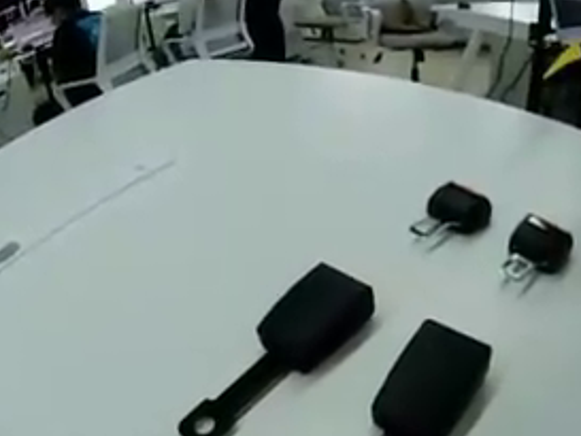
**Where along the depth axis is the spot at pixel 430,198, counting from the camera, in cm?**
About 40 cm.

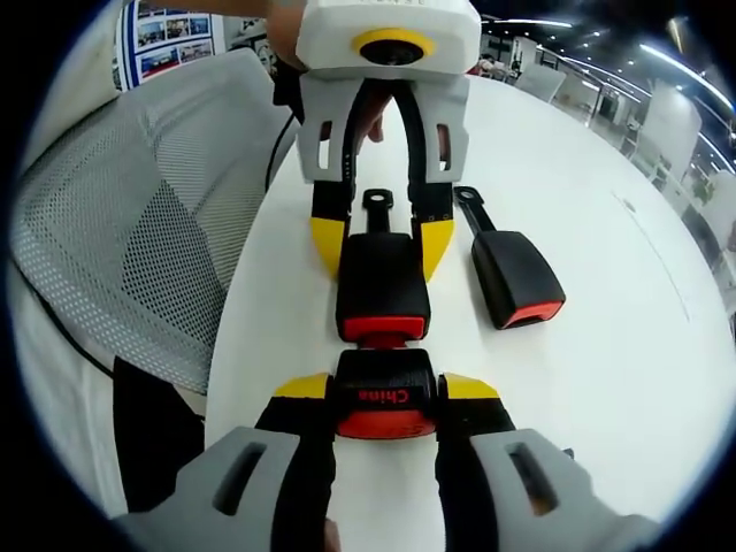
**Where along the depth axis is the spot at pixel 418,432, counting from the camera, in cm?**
About 9 cm.

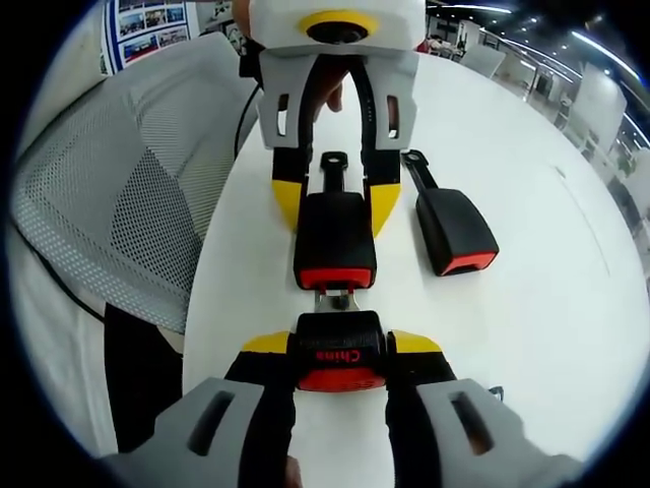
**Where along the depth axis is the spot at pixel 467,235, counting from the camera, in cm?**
About 13 cm.

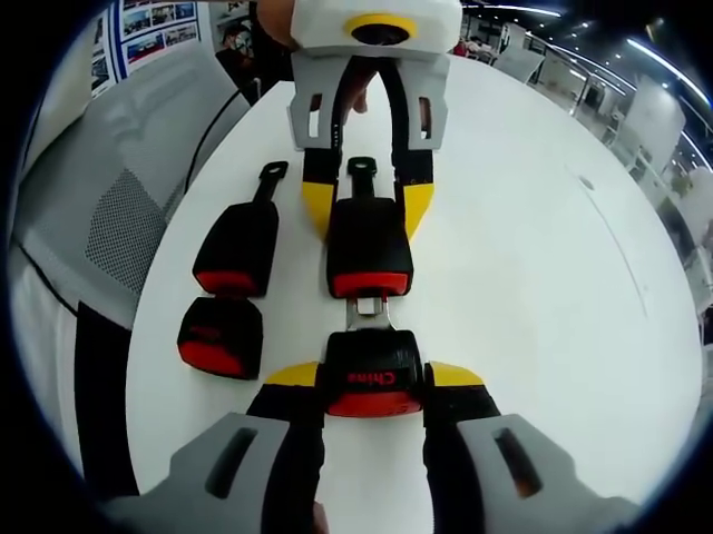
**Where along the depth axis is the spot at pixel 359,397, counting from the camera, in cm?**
About 10 cm.

